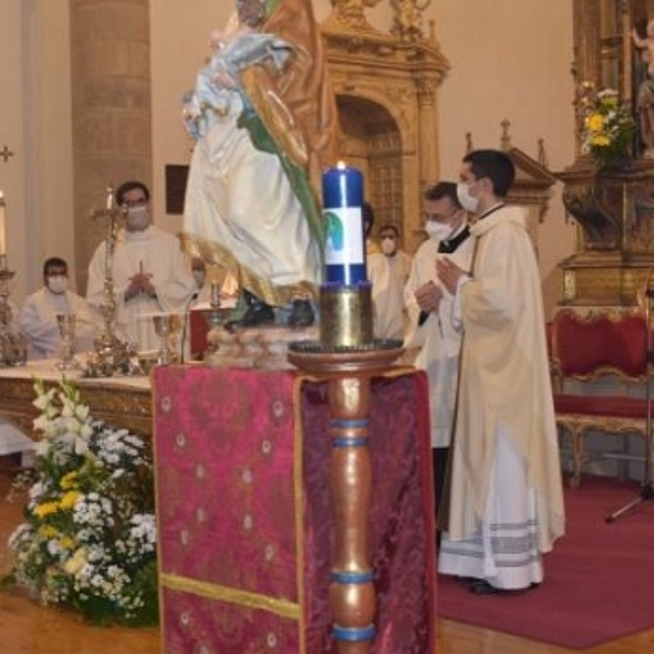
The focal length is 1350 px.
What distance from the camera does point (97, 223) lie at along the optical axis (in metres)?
12.1

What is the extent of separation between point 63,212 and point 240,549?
9658mm

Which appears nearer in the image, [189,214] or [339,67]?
[189,214]

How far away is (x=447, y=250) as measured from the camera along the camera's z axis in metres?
6.84

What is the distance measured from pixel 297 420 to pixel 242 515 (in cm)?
36

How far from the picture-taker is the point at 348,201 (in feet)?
10.1

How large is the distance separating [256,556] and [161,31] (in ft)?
34.5

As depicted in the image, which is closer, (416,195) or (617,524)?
(617,524)

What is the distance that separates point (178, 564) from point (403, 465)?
0.71 meters

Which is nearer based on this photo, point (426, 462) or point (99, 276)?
point (426, 462)

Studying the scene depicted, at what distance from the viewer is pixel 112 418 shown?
19.8ft

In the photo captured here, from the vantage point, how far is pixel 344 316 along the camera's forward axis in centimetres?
311

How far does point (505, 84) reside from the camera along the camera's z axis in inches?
666

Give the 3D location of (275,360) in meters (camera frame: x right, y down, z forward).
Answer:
(-0.14, 0.09, 3.73)

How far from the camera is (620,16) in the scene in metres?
11.2

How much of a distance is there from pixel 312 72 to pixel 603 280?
699 centimetres

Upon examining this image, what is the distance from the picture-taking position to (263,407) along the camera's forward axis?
3.43 metres

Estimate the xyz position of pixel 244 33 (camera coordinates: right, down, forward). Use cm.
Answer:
(-26, -92, 426)

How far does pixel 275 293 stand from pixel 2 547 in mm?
3961

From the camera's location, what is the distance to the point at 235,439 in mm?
3534

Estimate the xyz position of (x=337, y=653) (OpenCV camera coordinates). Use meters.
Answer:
(0.03, 0.81, 3.37)

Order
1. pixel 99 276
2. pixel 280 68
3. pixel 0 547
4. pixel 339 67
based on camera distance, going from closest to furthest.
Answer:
pixel 280 68 → pixel 0 547 → pixel 99 276 → pixel 339 67

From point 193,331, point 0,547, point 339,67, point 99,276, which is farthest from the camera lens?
point 339,67
